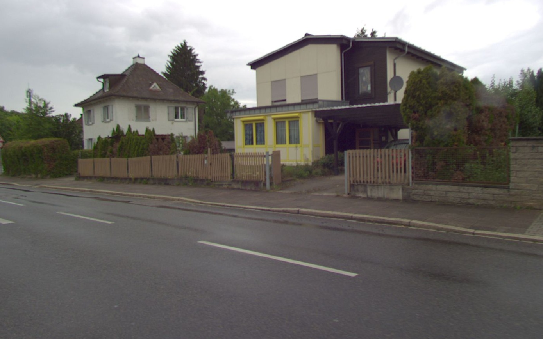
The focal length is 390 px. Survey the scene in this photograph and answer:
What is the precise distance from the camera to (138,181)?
18340 mm

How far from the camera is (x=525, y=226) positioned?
22.6ft

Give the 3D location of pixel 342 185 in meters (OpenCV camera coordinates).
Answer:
(2.50, 0.55, 13.75)

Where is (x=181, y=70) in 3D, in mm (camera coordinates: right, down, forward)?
(-14792, -15897, 63193)

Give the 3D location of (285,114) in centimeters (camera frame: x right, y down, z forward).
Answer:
(80, -296, 2158)

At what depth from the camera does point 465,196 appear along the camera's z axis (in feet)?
29.2

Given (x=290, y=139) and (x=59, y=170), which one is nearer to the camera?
(x=290, y=139)

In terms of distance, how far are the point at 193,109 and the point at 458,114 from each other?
30.7 metres

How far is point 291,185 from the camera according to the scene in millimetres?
13980

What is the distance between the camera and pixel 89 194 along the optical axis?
16.3 metres

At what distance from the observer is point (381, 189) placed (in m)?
10.2

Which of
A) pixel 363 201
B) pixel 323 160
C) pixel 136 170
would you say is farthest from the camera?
pixel 323 160

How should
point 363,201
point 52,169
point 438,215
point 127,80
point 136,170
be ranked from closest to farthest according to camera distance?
point 438,215, point 363,201, point 136,170, point 52,169, point 127,80

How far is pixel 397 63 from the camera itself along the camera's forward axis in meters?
22.2

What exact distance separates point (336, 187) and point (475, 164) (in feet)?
15.3

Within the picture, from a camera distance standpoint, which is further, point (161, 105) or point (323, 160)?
point (161, 105)

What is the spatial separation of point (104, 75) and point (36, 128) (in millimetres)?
13707

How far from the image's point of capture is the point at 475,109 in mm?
10044

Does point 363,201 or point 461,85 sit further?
point 363,201

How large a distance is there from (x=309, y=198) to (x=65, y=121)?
42.7m

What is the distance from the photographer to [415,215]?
8.05 m

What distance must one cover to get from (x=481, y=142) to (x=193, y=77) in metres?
58.2

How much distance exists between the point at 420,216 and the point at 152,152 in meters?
14.4
